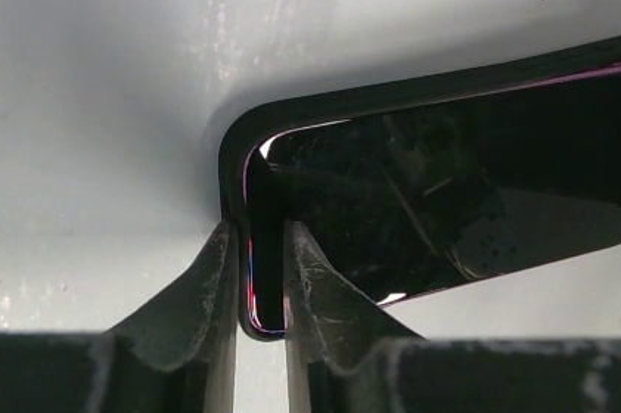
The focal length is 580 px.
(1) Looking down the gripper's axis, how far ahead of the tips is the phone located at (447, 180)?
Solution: ~0.020 m
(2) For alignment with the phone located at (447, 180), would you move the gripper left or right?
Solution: Right
